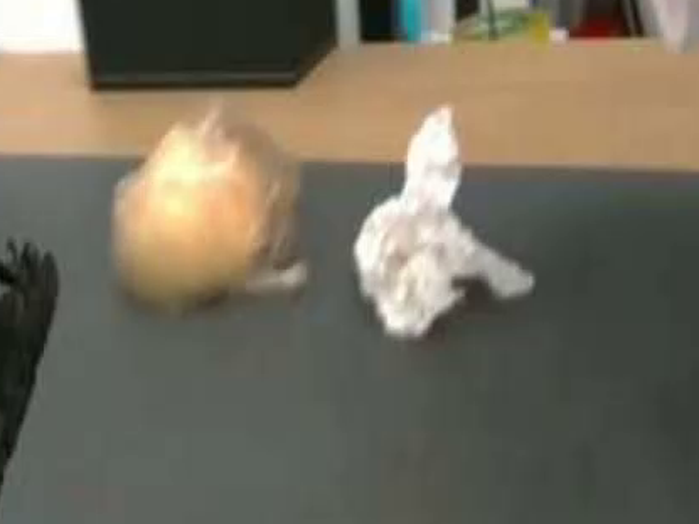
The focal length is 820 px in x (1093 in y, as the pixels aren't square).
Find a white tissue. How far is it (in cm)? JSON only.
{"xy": [420, 251], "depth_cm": 37.3}
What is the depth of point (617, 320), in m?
0.356
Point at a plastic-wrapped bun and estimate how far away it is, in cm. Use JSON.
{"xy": [206, 209], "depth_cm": 38.8}
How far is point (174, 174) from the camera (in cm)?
39.3
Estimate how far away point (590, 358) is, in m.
0.338
